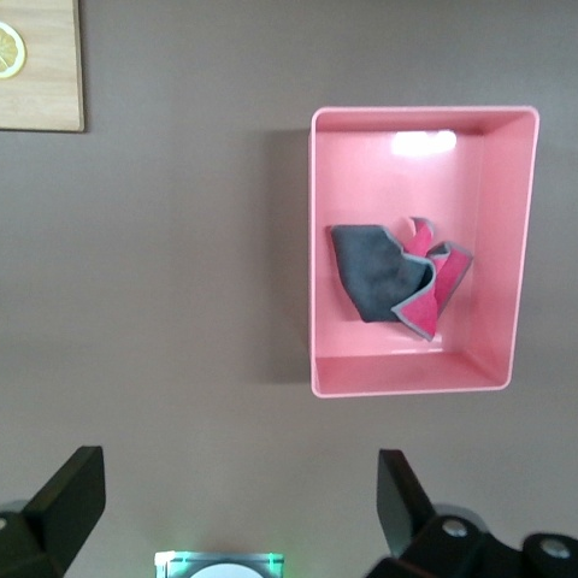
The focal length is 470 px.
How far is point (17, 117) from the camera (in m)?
0.536
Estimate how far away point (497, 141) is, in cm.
55.4
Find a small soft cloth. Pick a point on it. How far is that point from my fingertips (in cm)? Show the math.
Where the fingertips would meet: pixel (245, 460), depth ≈ 16.4 cm
Small soft cloth: pixel (406, 283), depth ≈ 56.7 cm
Forward = object depth − fingertip depth = 56.7 − 16.4 = 40.3 cm
Right of the fingertips ≈ 16.9 cm
Down from the fingertips ≈ -6.9 cm
Distance = √(forward² + right² + down²) = √(40.3² + 16.9² + (-6.9)²) = 44.2 cm
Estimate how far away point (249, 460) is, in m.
0.671
